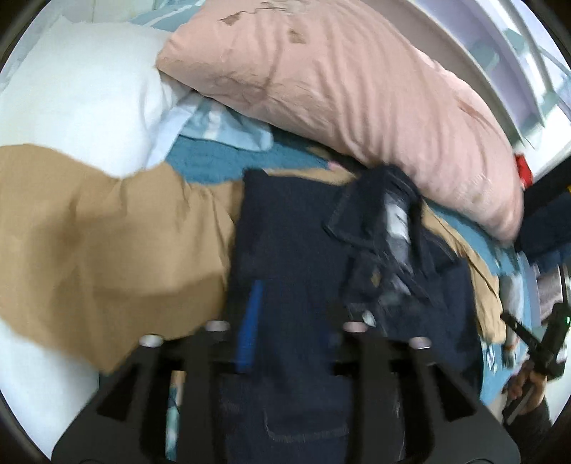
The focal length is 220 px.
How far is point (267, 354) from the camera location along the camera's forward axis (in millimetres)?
149

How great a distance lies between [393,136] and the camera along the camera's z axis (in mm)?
255

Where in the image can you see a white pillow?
(78,93)

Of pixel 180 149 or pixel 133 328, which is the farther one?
pixel 180 149

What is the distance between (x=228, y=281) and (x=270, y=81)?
0.691 ft

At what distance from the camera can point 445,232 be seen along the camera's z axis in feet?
1.130

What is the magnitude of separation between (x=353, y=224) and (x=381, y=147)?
0.404ft

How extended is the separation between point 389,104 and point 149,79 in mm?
292

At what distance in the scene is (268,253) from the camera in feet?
0.540

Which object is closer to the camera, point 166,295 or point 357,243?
point 166,295

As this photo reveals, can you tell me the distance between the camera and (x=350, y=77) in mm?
203

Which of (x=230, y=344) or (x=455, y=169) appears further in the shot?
(x=455, y=169)

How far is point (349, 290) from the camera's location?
0.197 meters

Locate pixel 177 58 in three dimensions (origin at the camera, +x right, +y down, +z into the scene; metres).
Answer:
(-0.122, -0.193, 0.165)

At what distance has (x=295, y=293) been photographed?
160 millimetres

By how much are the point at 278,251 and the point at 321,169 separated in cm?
15.9

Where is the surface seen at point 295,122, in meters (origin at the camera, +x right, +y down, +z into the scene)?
(0.013, -0.136, 0.254)

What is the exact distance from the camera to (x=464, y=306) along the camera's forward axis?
0.257 metres
